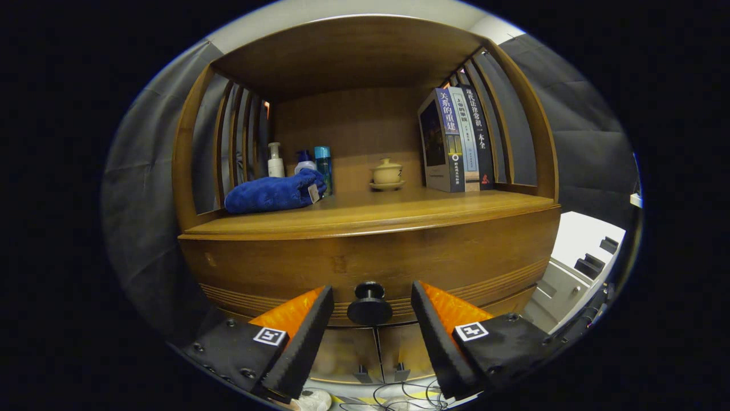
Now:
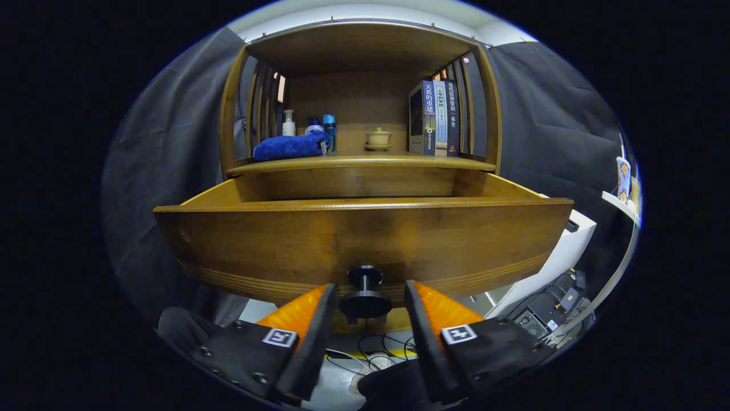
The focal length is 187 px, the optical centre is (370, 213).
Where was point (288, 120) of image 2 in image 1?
[274, 156]
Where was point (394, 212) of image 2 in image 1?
moved
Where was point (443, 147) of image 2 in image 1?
[475, 179]
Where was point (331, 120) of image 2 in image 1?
[324, 153]
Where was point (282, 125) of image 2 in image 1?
[267, 163]
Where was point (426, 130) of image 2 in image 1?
[450, 157]
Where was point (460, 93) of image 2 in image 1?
[483, 102]
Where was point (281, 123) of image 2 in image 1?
[266, 160]
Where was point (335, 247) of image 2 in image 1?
moved
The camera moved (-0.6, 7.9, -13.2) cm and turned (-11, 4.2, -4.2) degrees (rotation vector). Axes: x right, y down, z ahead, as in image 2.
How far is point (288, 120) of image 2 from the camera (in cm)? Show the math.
In image 1: (274, 156)
Lens distortion: too large to triangulate
Estimated depth ≈ 52.8 cm
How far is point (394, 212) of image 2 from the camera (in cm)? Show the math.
In image 1: it moved, so can't triangulate
Estimated depth ≈ 13.6 cm
